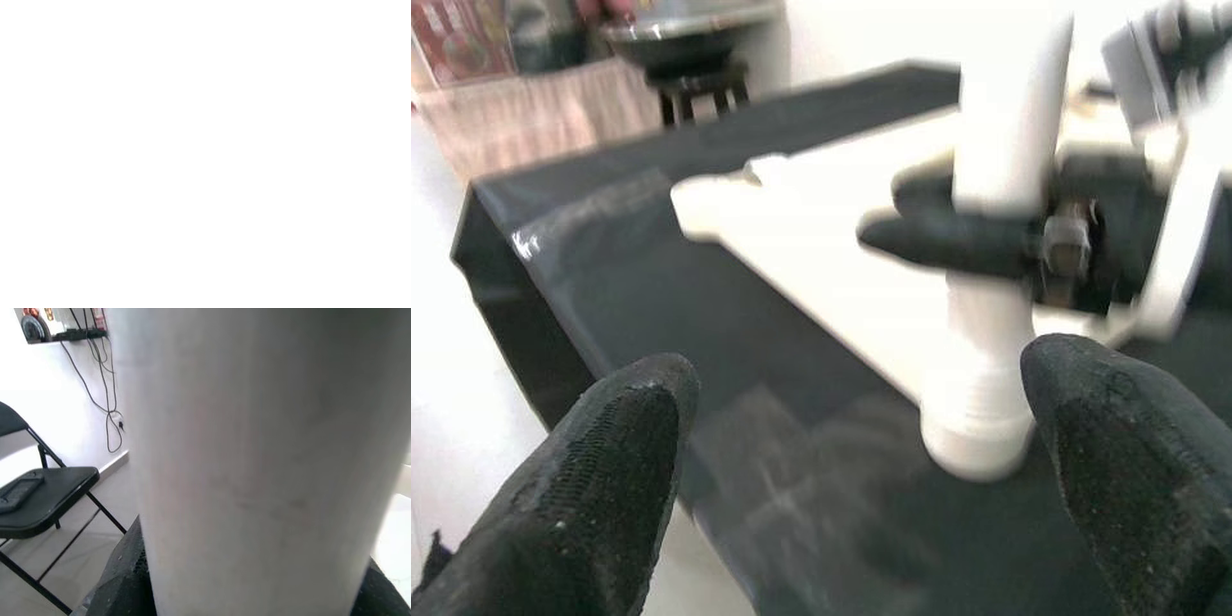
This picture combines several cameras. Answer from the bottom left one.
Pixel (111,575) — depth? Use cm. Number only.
6.3

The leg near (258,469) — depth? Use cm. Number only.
4.9

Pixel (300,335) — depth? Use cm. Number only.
4.1

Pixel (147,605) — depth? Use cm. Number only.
6.2

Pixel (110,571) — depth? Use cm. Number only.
6.4

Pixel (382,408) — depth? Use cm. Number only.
4.6

